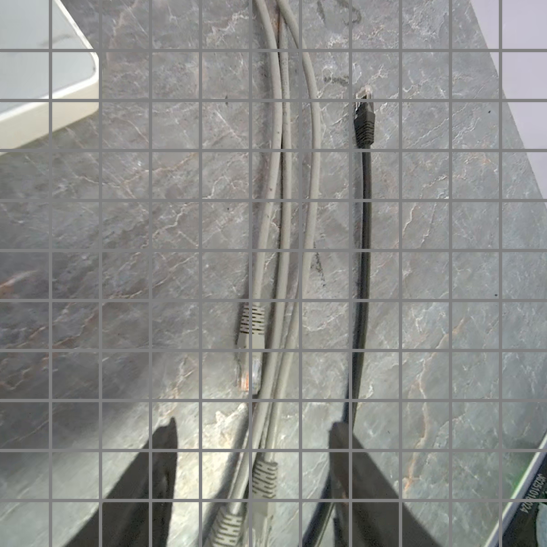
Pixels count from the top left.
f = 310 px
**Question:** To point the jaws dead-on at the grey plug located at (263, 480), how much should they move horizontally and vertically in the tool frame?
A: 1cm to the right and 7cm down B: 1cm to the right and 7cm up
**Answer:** A

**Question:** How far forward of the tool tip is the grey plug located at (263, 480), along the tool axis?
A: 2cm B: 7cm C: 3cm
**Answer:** C

